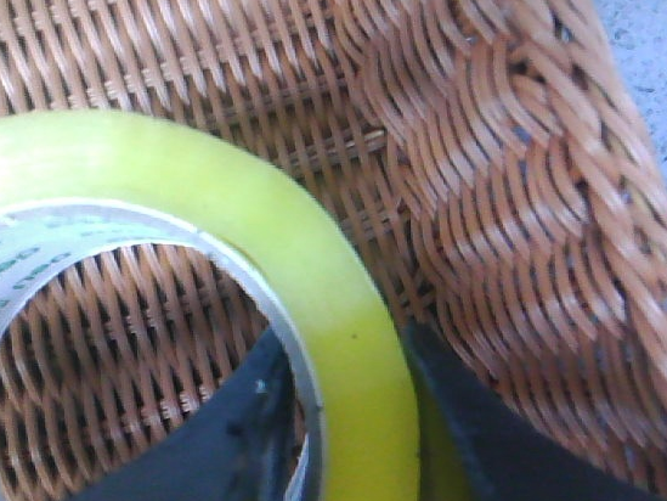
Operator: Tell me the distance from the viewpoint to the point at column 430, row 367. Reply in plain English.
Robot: Estimated at 9.7 cm.
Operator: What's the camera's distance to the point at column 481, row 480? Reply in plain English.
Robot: The point at column 481, row 480 sits about 7.1 cm away.
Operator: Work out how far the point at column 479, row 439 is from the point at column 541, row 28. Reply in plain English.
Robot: roughly 7.5 cm
